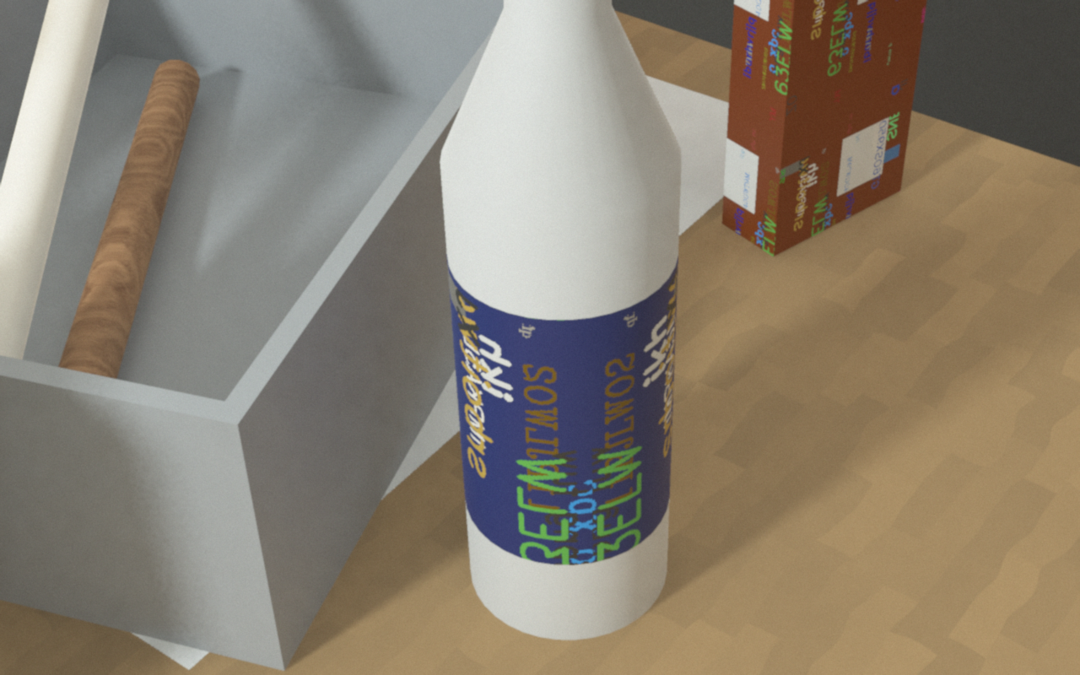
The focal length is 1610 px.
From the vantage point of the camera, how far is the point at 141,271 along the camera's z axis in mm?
748

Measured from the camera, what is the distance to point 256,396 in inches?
20.49

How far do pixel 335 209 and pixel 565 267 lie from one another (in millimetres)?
347

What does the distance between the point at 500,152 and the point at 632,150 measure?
1.54 inches

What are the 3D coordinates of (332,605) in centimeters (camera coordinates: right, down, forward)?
(-7.9, 10.2, 60.9)

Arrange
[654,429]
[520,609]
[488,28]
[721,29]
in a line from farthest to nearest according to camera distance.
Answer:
[721,29] → [488,28] → [520,609] → [654,429]

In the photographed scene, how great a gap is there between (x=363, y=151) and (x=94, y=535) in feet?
1.11

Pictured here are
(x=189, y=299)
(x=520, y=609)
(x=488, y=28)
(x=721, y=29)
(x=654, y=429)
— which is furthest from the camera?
(x=721, y=29)

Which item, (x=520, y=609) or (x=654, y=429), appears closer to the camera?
(x=654, y=429)

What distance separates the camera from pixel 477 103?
18.98 inches

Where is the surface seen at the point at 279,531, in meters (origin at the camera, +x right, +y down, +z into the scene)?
(-0.090, 0.067, 0.558)

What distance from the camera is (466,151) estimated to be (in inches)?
19.17

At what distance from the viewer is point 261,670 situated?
58.6cm

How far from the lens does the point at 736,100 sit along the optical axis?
75.0cm

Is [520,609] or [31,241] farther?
[31,241]

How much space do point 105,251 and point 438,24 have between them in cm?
22.8

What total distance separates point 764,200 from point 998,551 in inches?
8.51

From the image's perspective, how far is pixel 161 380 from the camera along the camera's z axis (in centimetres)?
71.1

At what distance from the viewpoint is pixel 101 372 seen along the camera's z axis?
0.68m

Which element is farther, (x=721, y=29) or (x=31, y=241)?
(x=721, y=29)

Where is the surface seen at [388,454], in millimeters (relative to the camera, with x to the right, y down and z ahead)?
(-61, 47, 652)

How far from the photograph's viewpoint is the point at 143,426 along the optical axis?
52.5cm

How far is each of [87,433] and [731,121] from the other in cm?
35.5
